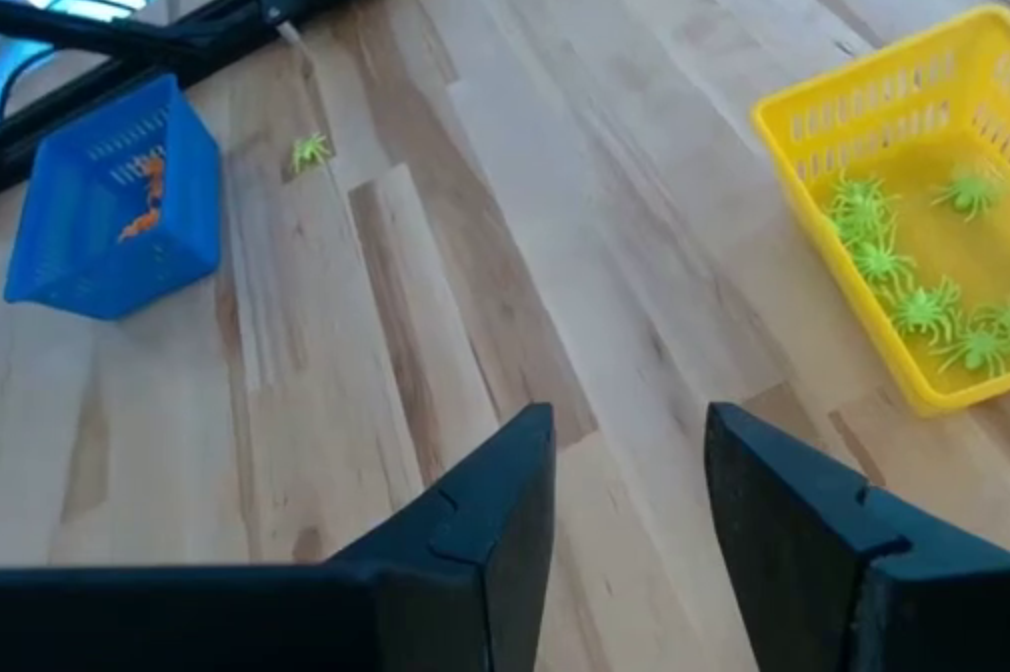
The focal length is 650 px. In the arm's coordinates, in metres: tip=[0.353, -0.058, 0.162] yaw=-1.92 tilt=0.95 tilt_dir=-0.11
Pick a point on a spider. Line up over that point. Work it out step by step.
Spider: at (973, 191)
Spot straight below the gripper: (745, 593)
Gap right in the image ≈ 0.122 m
Gap up in the image ≈ 0.161 m
Image right, in the arm's axes = (cos(yaw), sin(yaw)) = (cos(-1.92), sin(-1.92)) = (-0.342, -0.940)
Image up, in the arm's axes = (-sin(yaw), cos(yaw)) = (0.940, -0.342)
Move = gap right * image right + gap up * image up = 0.122 * (-0.342, -0.940) + 0.161 * (0.940, -0.342) = (0.110, -0.170) m
New position = tip + move = (0.353, -0.058) + (0.110, -0.170) = (0.463, -0.228) m
Distance to move = sqrt(0.110^2 + (-0.170)^2) = 0.202 m
Lined up to begin with (within 0.02 m)? 0.202 >= 0.02, so no
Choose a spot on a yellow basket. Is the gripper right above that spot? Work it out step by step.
Yellow basket: at (969, 97)
Spot straight below the gripper: (745, 593)
Gap right in the image ≈ 0.128 m
Gap up in the image ≈ 0.200 m
Image right, in the arm's axes = (cos(yaw), sin(yaw)) = (cos(-1.92), sin(-1.92)) = (-0.342, -0.940)
Image up, in the arm's axes = (-sin(yaw), cos(yaw)) = (0.940, -0.342)
Move = gap right * image right + gap up * image up = 0.128 * (-0.342, -0.940) + 0.200 * (0.940, -0.342) = (0.144, -0.189) m
New position = tip + move = (0.353, -0.058) + (0.144, -0.189) = (0.497, -0.247) m
Distance to move = sqrt(0.144^2 + (-0.189)^2) = 0.238 m
Lined up (within 0.02 m)? 0.238 >= 0.02, so no
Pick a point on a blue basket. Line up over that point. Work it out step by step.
Blue basket: at (89, 275)
Spot straight below the gripper: (745, 593)
Gap right in the image ≈ -0.353 m
Gap up in the image ≈ 0.180 m
Image right, in the arm's axes = (cos(yaw), sin(yaw)) = (cos(-1.92), sin(-1.92)) = (-0.342, -0.940)
Image up, in the arm's axes = (-sin(yaw), cos(yaw)) = (0.940, -0.342)
Move = gap right * image right + gap up * image up = -0.353 * (-0.342, -0.940) + 0.180 * (0.940, -0.342) = (0.290, 0.270) m
New position = tip + move = (0.353, -0.058) + (0.290, 0.270) = (0.643, 0.212) m
Distance to move = sqrt(0.290^2 + 0.270^2) = 0.396 m
Lined up to begin with (within 0.02 m)? 0.396 >= 0.02, so no
